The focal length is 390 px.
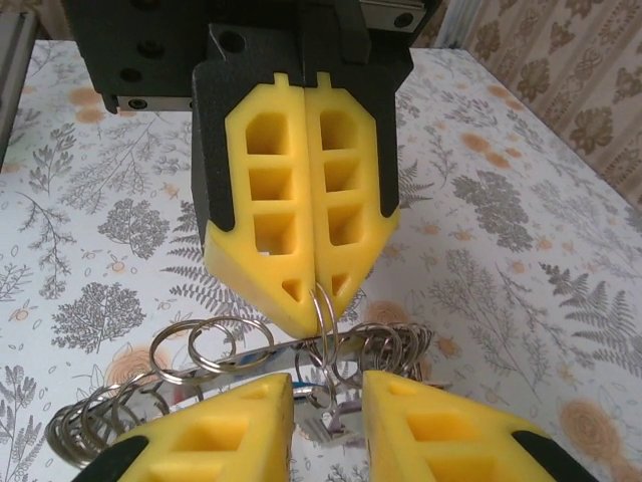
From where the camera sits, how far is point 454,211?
43.9cm

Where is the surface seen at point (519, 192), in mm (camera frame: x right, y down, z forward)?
(241, -60, 482)

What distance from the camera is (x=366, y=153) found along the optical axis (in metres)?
0.105

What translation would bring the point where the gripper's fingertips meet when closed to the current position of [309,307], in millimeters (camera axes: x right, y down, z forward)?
(-5, -19, 7)

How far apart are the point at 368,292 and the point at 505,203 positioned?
0.229m

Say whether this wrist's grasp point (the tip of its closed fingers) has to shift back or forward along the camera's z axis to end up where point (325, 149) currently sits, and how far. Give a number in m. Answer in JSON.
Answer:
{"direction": "forward", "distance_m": 0.019}

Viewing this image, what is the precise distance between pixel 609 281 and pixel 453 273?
177 mm

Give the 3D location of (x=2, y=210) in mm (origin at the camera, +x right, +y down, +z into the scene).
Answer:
(-283, -27, 341)

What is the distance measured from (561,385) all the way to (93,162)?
1.578 ft

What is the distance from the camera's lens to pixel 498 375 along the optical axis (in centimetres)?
31.7

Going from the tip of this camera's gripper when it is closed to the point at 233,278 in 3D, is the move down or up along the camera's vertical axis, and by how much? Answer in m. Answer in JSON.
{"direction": "up", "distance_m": 0.026}

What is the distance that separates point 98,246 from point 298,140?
0.991 feet

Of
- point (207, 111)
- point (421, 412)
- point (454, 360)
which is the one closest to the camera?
point (421, 412)

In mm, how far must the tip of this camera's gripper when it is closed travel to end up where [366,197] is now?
50

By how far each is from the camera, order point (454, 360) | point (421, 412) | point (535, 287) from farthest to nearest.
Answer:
1. point (535, 287)
2. point (454, 360)
3. point (421, 412)

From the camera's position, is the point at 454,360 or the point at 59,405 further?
the point at 454,360

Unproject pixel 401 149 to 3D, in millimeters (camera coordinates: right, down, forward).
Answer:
(99, -117, 500)

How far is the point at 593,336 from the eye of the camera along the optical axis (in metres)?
0.358

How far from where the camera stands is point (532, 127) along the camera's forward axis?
59.4cm

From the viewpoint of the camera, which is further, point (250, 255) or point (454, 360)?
point (454, 360)

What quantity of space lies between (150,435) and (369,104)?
0.296 ft

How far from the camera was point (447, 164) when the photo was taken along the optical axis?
495mm

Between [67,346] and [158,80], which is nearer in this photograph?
[158,80]

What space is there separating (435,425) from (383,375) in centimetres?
1.7

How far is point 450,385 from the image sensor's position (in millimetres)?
306

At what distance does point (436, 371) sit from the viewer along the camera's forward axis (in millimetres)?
311

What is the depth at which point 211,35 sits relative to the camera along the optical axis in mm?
96
